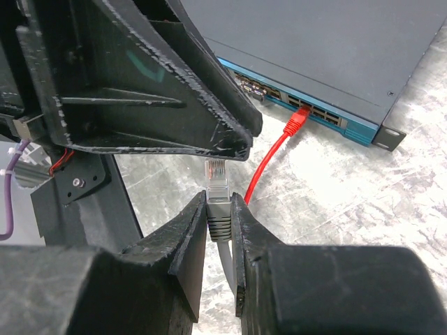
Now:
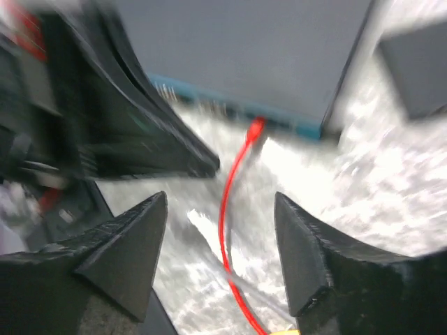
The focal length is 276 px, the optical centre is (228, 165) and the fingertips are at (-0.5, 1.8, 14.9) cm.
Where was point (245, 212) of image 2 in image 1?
[269, 212]
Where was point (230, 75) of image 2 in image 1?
[277, 55]
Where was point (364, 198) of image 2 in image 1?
[414, 220]
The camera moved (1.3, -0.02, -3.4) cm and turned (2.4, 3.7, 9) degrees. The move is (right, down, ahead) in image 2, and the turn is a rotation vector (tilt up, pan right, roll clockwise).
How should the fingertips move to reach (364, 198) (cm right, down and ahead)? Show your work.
Same point in image 1: (414, 220)
Lens distortion: small
With the camera's turn undone = (414, 220) rotated by (-2.4, -3.7, -9) degrees = (397, 202)
Parallax in x = 397 - 364 = 33 px
Pixels from centre = 397 - 228 = 169 px
Depth = (focal length × move right - pixels from centre × move ahead) / parallax = (276 × 1.3 - 169 × (-3.4)) / 33 = (358.8 - (-574.6)) / 33 = 933.4 / 33 = 28.3 cm
Right of the camera ≈ 14.1 cm
Down from the camera ≈ 3.4 cm
Offset = (right, down, depth) - fingertips = (14.1, 3.4, 28.3) - (-0.5, 1.8, 14.9) = (14.6, 1.6, 13.4) cm
Would closing now pinch that exact spot? no
